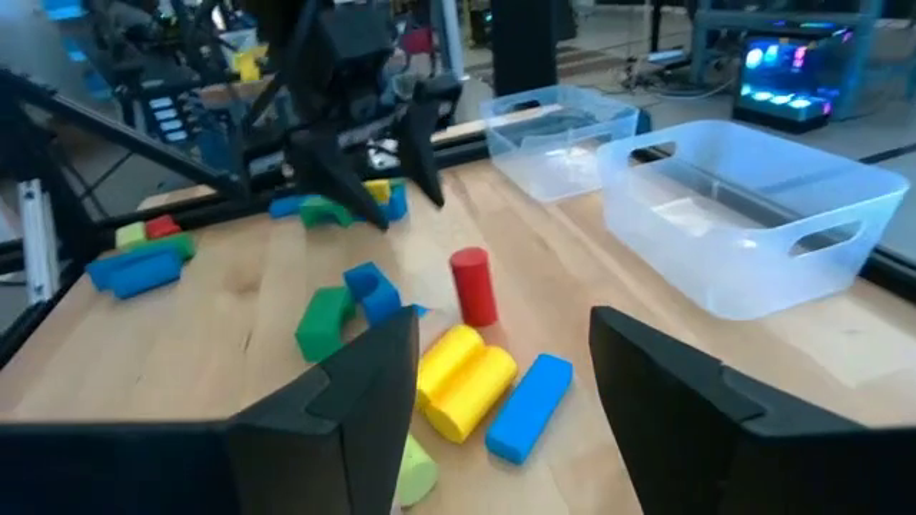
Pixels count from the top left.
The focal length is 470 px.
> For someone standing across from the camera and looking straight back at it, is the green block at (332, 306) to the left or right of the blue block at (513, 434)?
right
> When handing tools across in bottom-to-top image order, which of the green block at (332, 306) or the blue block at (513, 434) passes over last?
the green block
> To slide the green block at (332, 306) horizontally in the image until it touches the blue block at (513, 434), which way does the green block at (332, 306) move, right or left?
right
